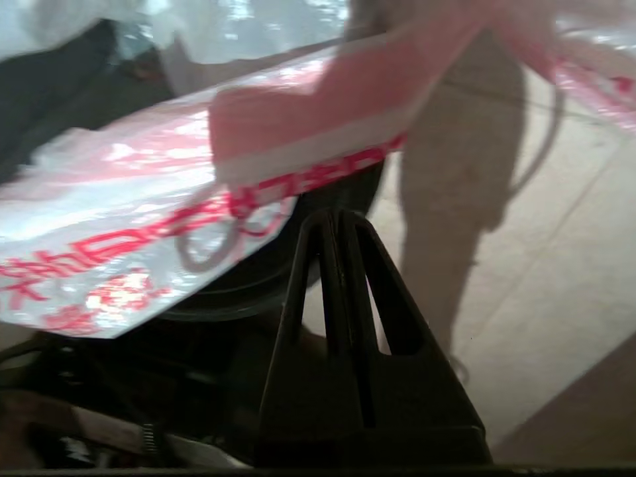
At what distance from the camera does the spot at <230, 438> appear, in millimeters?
462 mm

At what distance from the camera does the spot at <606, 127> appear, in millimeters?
409 mm

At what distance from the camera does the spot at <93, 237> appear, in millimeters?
173 mm

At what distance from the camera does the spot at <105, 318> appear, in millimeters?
210 mm

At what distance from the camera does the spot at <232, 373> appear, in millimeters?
526 mm

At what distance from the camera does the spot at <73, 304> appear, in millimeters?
203 mm

